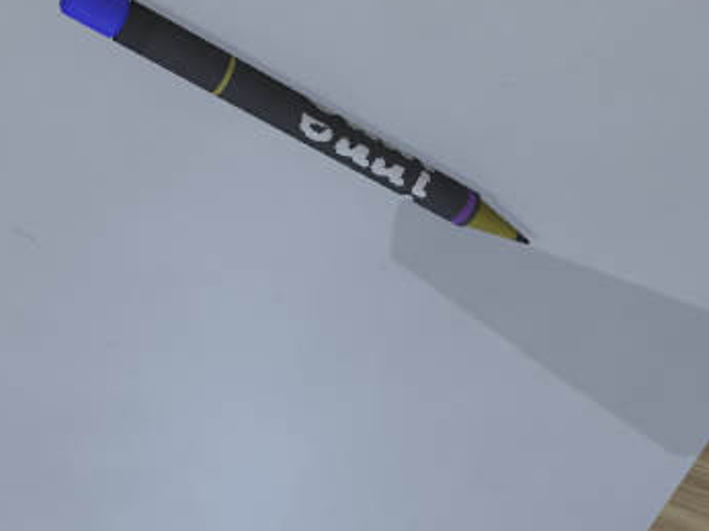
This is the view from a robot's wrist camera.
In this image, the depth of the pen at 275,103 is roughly 0.208 metres.
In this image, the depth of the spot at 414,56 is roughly 0.214 metres.
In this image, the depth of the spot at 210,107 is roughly 0.216 metres.
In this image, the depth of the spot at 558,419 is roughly 0.291 metres.
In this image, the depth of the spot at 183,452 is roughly 0.285 metres.
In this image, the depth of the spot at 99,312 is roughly 0.249 metres.
